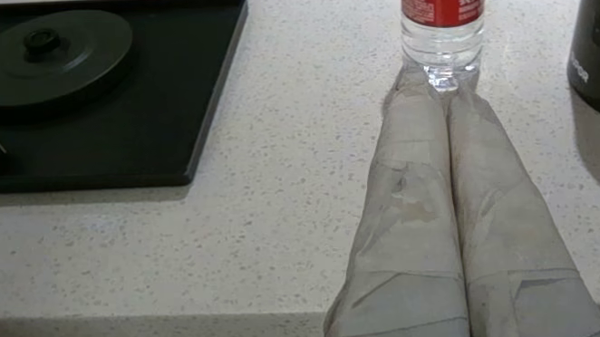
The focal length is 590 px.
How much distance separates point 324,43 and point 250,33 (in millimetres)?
70

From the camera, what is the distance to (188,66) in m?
0.505

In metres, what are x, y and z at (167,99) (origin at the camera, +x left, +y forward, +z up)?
(0.103, 0.478, 0.055)

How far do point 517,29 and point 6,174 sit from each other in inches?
16.24

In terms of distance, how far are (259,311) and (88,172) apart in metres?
0.173

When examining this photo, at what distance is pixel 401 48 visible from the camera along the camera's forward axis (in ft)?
1.593

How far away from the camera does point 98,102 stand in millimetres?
487

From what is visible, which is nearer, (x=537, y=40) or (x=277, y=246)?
(x=277, y=246)

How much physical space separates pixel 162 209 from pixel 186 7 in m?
0.245

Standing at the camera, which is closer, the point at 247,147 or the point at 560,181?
the point at 560,181

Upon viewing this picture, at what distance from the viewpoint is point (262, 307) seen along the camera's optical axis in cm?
34.3

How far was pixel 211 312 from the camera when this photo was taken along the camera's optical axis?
346 mm

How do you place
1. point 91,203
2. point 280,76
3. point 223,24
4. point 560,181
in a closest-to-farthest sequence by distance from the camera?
point 560,181 < point 91,203 < point 280,76 < point 223,24

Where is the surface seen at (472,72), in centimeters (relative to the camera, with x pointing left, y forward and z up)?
(-13.4, 43.5, 7.5)

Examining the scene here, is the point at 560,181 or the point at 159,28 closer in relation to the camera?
the point at 560,181

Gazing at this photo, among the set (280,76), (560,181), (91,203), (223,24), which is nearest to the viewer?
(560,181)

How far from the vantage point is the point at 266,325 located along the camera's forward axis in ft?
1.138

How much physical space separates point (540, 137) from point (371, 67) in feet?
0.498

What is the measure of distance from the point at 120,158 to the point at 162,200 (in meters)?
0.055

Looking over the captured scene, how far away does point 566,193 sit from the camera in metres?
0.352

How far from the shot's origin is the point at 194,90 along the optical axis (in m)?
0.480

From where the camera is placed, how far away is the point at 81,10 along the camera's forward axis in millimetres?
555

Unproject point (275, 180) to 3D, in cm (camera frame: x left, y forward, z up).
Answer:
(1.6, 40.4, -0.8)
